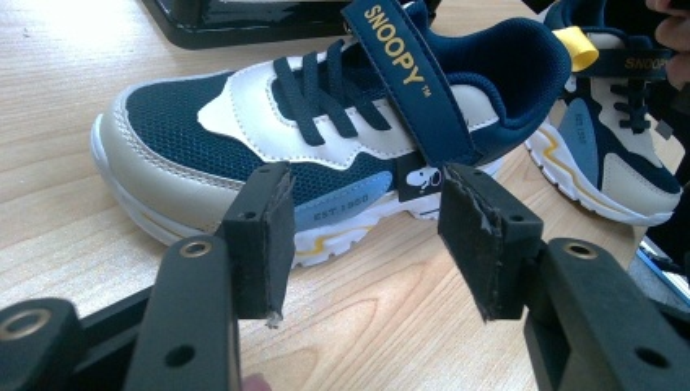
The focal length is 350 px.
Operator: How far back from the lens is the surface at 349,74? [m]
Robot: 0.156 metres
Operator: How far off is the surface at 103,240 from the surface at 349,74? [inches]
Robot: 4.9 inches
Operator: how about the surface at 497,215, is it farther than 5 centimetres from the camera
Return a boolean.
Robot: true
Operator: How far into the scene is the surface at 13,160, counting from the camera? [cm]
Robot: 14.6 centimetres
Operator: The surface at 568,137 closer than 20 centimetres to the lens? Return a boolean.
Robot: false
